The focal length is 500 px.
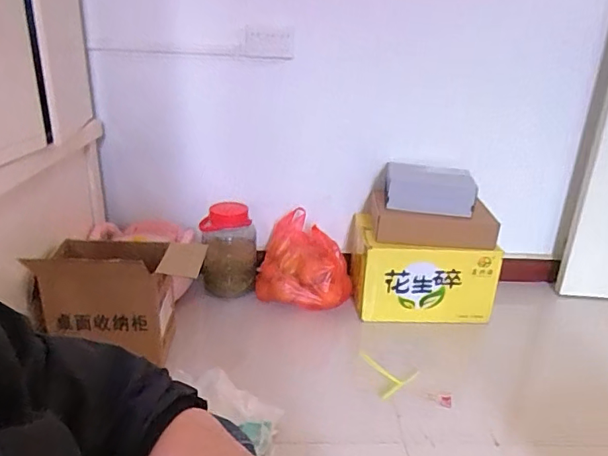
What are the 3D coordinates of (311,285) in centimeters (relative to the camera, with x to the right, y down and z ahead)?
(2.4, 16.9, 147.0)

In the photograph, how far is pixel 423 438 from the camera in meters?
1.109

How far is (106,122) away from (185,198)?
35.2 cm

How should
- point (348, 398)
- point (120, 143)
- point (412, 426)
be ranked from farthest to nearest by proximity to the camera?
point (120, 143) > point (348, 398) > point (412, 426)

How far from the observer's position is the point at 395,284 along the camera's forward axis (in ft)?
4.648

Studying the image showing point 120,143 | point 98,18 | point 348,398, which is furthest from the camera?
point 120,143

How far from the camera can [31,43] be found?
1.014 metres

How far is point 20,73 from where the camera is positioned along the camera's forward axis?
1.044 meters

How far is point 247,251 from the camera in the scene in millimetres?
1595

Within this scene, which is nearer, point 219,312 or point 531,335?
point 219,312

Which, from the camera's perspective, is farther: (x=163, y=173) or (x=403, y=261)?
(x=163, y=173)

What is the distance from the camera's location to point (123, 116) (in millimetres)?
1651

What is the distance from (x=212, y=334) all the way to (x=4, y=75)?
87.0 centimetres

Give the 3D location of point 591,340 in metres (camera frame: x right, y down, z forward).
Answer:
(0.995, 0.390, 1.715)

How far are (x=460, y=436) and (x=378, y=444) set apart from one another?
0.629 ft

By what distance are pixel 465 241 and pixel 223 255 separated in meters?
0.687

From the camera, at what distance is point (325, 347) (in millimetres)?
1446

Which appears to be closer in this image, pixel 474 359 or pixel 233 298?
pixel 474 359

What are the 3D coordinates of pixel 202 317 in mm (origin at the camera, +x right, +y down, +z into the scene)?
(-314, 276, 1548)

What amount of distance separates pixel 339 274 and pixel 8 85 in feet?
3.050

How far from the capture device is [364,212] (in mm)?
1559

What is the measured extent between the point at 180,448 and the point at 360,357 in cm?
112.2

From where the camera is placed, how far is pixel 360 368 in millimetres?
1345
